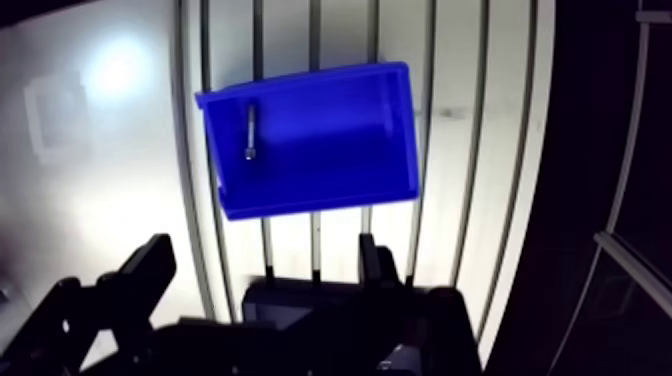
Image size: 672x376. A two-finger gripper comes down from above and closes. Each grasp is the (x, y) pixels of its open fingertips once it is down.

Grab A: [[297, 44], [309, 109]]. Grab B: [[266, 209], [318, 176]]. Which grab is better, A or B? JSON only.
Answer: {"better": "A", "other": "finger_hits_object"}

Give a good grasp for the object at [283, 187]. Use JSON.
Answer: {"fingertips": [[305, 61], [307, 91]]}

